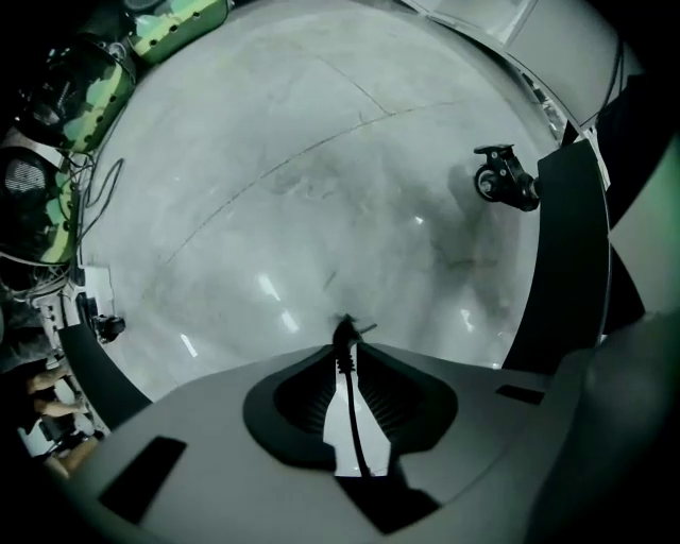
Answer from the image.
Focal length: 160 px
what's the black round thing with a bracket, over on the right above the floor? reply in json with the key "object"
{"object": "caster wheel"}
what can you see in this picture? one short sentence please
a shiny floor, some green patterned items, a black caster wheel, dark cables, part of a person's arms and a grey surface up close.
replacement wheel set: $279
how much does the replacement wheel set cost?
it's $279
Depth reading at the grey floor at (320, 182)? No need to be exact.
I'd estimate 5 in.
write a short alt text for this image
fisheye view looking down past a grey machine body onto a pale, cracked, glossy floor.
